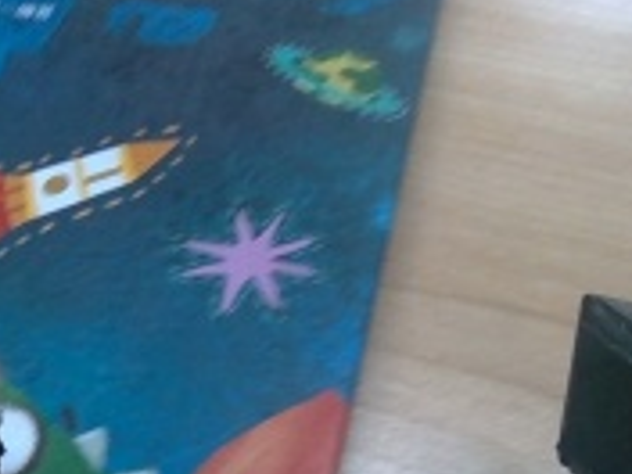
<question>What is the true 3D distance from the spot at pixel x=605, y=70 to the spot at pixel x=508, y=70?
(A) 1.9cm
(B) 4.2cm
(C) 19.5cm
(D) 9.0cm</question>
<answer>A</answer>
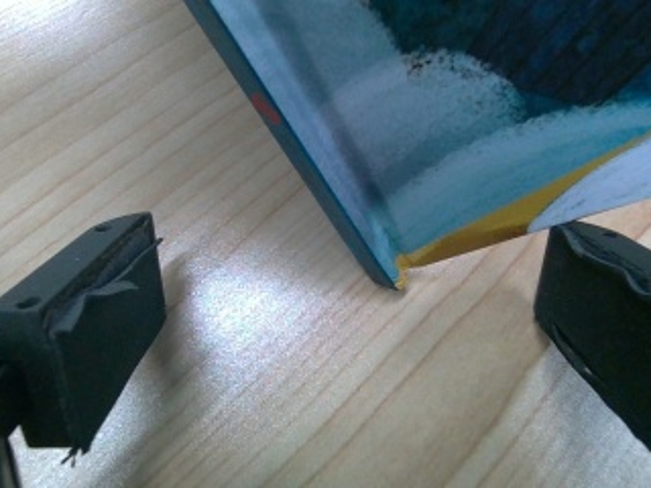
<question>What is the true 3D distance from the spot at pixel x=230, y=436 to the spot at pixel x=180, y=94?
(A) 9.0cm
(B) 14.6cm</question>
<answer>A</answer>
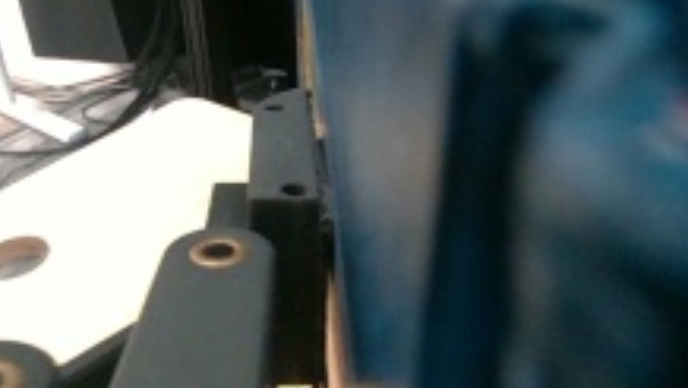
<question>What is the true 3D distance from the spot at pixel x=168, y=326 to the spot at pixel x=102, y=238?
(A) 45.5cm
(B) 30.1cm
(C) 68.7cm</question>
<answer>A</answer>
